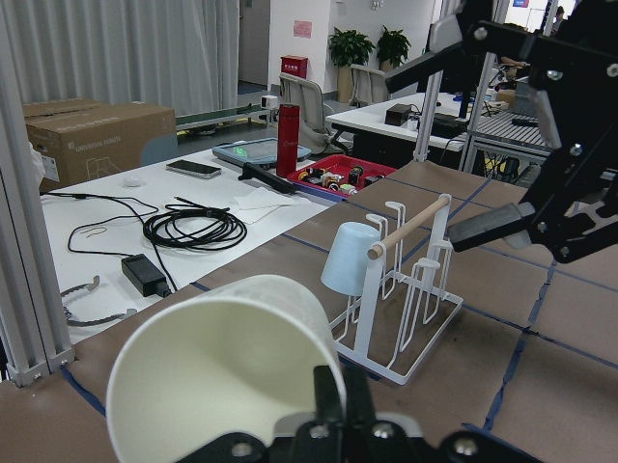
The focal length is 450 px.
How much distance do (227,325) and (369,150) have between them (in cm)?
206.9

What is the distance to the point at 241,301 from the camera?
147 millimetres

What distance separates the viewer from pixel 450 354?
630mm

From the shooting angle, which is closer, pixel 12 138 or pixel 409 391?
pixel 12 138

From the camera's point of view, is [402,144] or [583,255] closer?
[583,255]

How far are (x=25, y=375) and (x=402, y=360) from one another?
1.503 feet

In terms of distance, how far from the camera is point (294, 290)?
195mm

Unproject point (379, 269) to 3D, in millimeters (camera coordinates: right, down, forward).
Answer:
(80, 43, 527)

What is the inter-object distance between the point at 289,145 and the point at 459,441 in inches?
51.59

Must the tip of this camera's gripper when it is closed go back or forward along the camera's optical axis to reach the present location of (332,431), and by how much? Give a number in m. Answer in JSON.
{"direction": "back", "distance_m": 0.047}

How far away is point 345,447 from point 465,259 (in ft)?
2.661

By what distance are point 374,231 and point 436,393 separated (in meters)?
0.218

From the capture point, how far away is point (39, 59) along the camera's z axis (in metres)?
3.114

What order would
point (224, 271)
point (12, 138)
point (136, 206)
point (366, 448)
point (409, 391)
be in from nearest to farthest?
point (366, 448)
point (12, 138)
point (409, 391)
point (224, 271)
point (136, 206)

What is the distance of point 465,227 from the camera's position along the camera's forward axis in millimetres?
260

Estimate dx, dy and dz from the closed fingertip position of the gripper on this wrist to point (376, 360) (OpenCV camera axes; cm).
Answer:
(7.5, 11.4, 44.5)

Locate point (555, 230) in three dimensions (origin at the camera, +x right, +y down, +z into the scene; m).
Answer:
(0.132, -0.002, 0.243)

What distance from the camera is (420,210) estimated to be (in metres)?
1.077

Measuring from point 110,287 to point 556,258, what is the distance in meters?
0.777

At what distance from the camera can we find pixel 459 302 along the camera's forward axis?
2.421 feet

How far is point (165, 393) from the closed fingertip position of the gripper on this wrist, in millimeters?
75

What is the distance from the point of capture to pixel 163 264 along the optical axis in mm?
913

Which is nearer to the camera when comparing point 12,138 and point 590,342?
point 12,138

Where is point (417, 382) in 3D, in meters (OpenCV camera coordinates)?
(0.137, 0.192, 0.577)

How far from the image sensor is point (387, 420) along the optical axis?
12.3 centimetres

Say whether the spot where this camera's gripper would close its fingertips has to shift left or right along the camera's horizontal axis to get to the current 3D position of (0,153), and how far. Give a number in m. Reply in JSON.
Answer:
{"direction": "left", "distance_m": 0.298}

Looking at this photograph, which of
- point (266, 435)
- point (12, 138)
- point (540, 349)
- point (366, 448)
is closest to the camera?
point (366, 448)
